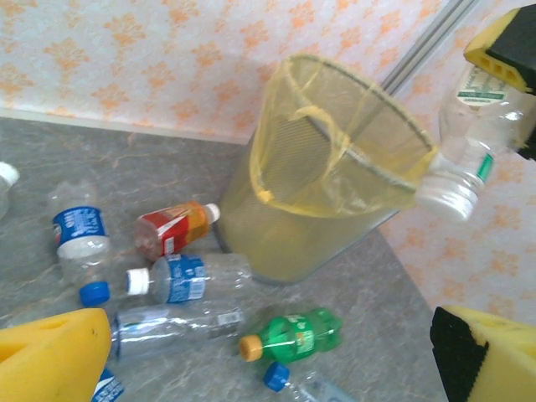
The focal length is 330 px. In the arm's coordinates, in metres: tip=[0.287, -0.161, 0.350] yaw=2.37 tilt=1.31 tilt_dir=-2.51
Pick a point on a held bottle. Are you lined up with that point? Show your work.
Held bottle: at (469, 142)
Going straight down, the gripper lands: below the image
Gap right in the image ≈ 0.147 m
Gap up in the image ≈ 0.157 m
Image right, in the arm's axes = (cos(yaw), sin(yaw)) = (cos(2.37), sin(2.37)) = (-0.717, 0.697)
Image up, in the arm's axes = (-sin(yaw), cos(yaw)) = (-0.697, -0.717)
Move = gap right × image right + gap up × image up = 0.147 × (-0.717, 0.697) + 0.157 × (-0.697, -0.717) = (-0.215, -0.010) m
Target = tip + move = (0.287, -0.161) + (-0.215, -0.010) = (0.072, -0.171) m
Distance to move = √((-0.215)² + (-0.010)²) = 0.215 m
Lined up (within 0.02 m)? 0.215 ≥ 0.02, so no
